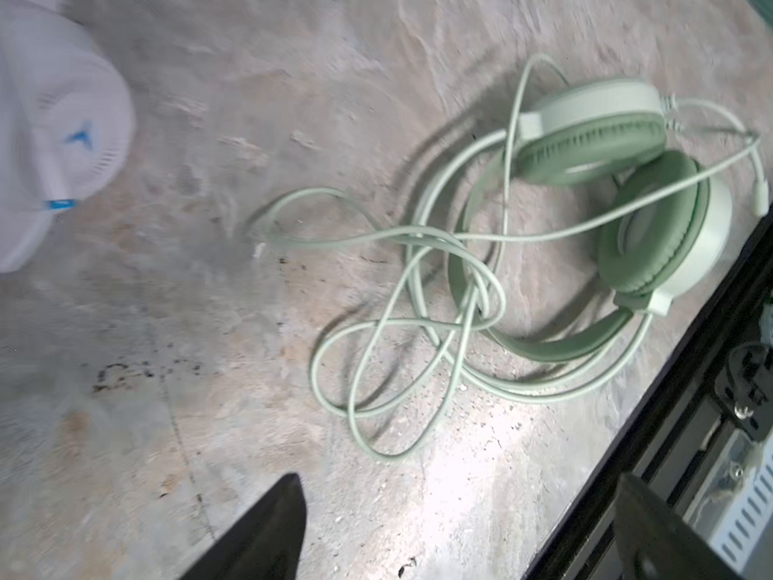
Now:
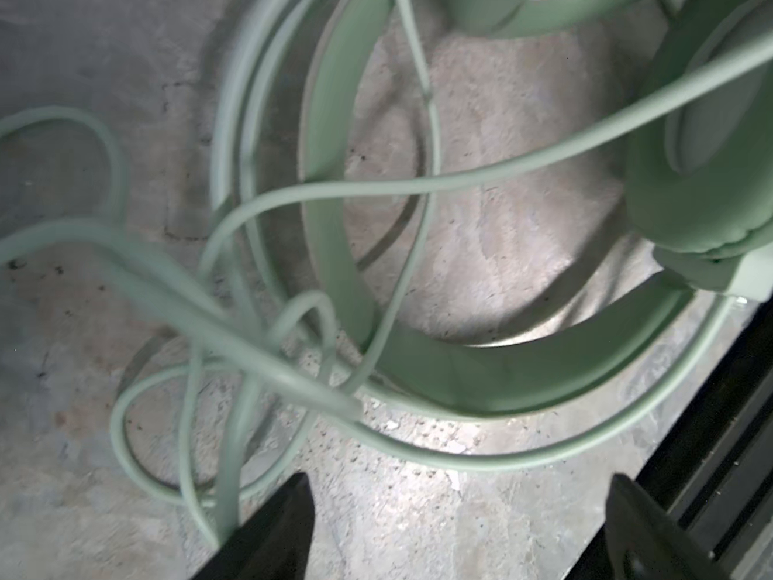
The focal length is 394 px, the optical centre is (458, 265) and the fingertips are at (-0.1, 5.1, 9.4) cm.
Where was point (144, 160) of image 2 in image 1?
[359, 217]
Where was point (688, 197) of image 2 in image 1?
[628, 263]
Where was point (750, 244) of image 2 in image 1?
[655, 284]
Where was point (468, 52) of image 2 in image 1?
[520, 189]
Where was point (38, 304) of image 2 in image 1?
[288, 283]
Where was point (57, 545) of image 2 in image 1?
[259, 434]
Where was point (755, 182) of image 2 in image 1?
[652, 253]
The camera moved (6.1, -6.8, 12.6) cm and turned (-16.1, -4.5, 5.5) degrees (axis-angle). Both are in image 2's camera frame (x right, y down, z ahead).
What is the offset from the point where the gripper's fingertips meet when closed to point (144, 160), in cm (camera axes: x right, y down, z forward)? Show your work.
In image 1: (359, 217)
Lens distortion: small
With the camera's turn undone = (359, 217) rotated by (16.1, 4.5, -5.5) degrees = (376, 109)
Shift in x = 376 - 144 = 232 px
Pixels from centre = 376 - 458 = -82 px
Depth = (focal length * move right - pixels from centre * move ahead) / shift = (394 * 6.1 - (-82) * 12.6) / 232 = (2403.4 - (-1033.2)) / 232 = 3436.6 / 232 = 14.8 cm
Right of the camera ≈ -11.8 cm
Down from the camera ≈ -3.7 cm
From the fingertips = (right, down, depth) - fingertips = (-11.8, -3.7, 14.8) - (-0.1, 5.1, 9.4) = (-11.7, -8.8, 5.4) cm
Would closing now pinch that exact spot? no
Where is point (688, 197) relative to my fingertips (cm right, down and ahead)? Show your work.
In image 1: (628, 263)
Lens distortion: small
With the camera's turn undone = (628, 263) rotated by (16.1, 4.5, -5.5) degrees = (669, 127)
Shift in y = 127 - 197 = -70 px
Pixels from centre = 127 - 265 = -138 px
Depth = (focal length * move down - pixels from centre * move ahead) / shift = (394 * (-6.8) - (-138) * 12.6) / (-70) = (-2679.2 - (-1738.8)) / (-70) = -940.4 / (-70) = 13.4 cm
Right of the camera = (x - centre x) * depth / focal length = (688 - 458) * 13.4 / 394 = 7.8 cm
Down from the camera = (y - centre y) * depth / focal length = (197 - 265) * 13.4 / 394 = -2.3 cm
From the fingertips = (right, down, depth) - fingertips = (7.8, -2.3, 13.4) - (-0.1, 5.1, 9.4) = (7.9, -7.4, 4.0) cm
Would closing now pinch that exact spot? no
